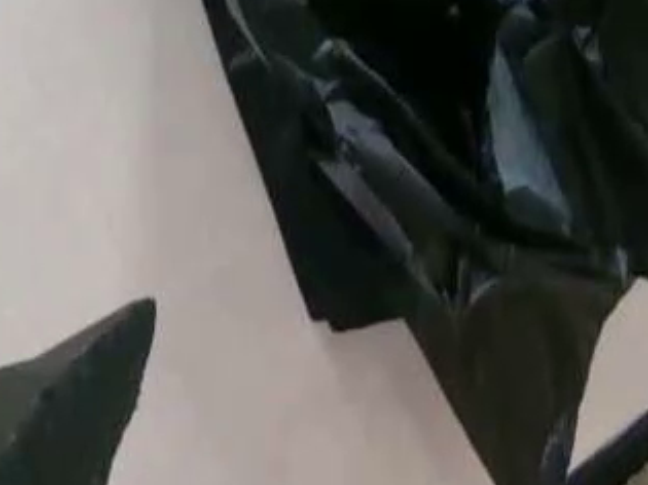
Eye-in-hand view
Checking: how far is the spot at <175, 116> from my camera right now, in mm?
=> About 381 mm from the camera.
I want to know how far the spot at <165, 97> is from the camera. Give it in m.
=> Depth: 0.376 m.
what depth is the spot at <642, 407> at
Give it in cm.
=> Its depth is about 64.5 cm.
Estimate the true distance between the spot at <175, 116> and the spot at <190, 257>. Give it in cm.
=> It comes to 6.7 cm.
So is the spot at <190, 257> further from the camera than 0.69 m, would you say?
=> no
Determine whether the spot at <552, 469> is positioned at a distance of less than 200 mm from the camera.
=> no
